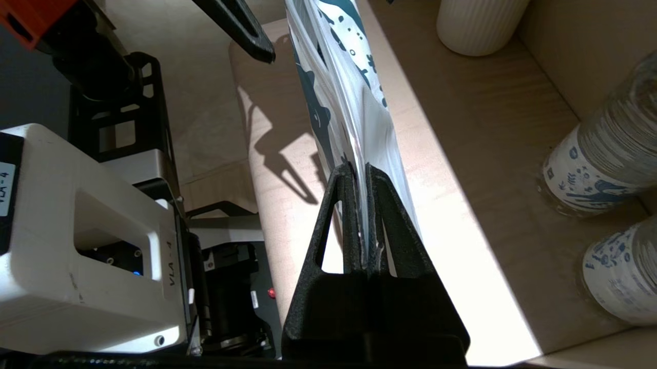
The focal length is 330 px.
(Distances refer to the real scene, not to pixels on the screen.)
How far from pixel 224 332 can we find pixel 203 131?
0.860 meters

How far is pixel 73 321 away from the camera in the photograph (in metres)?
0.278

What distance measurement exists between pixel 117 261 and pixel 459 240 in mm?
446

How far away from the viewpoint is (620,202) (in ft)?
0.872

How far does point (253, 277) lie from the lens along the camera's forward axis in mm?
873

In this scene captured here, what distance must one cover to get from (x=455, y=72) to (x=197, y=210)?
0.810m

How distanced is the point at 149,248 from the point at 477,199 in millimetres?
385

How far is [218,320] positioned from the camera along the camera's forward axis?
83.4cm

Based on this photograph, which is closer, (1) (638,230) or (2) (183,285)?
(1) (638,230)

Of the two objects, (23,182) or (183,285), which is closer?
(23,182)

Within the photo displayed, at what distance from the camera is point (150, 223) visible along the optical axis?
40.6 centimetres

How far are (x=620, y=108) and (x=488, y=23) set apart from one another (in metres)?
0.186

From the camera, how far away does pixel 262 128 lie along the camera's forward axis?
392 mm

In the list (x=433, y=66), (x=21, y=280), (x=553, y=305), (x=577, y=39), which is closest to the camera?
(x=21, y=280)

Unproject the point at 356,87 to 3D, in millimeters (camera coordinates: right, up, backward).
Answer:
(11, 40, -137)

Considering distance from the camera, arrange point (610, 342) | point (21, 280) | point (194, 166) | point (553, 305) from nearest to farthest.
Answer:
point (21, 280), point (610, 342), point (553, 305), point (194, 166)

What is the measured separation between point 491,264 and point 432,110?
0.576 feet

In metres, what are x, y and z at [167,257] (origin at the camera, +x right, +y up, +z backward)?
(-0.210, -0.093, -0.423)

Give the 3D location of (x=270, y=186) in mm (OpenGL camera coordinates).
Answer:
(-65, -3, -359)

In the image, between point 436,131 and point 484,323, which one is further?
point 436,131

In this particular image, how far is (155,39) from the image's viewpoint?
1681 millimetres

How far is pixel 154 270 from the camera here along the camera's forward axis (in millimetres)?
393

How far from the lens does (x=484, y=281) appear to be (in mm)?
294
